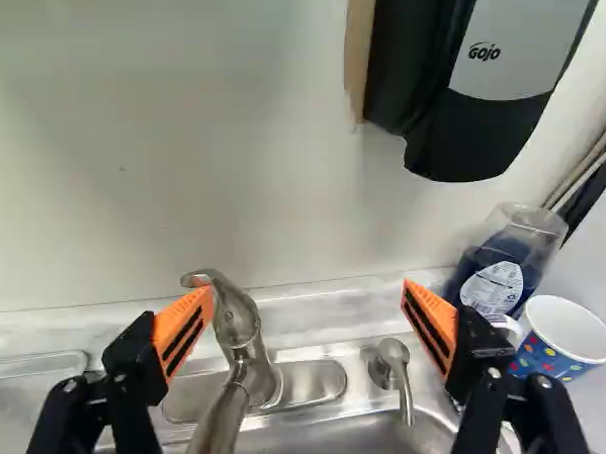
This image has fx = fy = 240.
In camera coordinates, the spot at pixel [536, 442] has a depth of 8.7 cm.
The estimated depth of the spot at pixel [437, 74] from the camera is 14.7 cm.
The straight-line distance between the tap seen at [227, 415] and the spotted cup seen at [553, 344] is 32.8 cm.
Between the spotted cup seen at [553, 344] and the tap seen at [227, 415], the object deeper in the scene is the spotted cup.
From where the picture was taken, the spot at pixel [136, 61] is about 19.4 cm away.
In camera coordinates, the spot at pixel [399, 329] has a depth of 41.0 cm.
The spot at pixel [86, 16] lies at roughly 17.3 cm from the camera.
